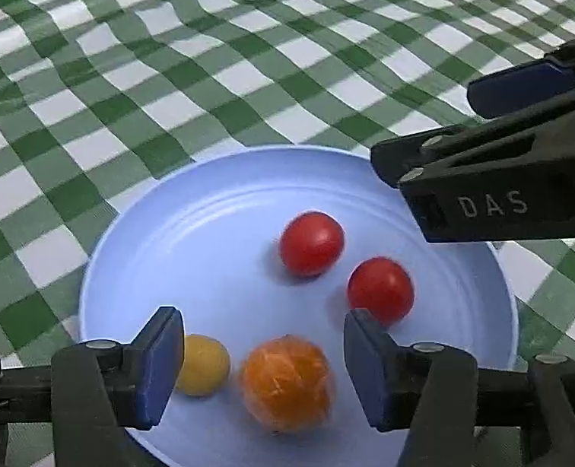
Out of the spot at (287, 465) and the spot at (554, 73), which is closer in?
spot at (554, 73)
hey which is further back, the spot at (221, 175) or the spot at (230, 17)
spot at (230, 17)
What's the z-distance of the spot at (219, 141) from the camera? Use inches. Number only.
14.3
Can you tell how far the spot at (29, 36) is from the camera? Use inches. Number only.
16.8
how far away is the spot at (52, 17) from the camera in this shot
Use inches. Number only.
17.6
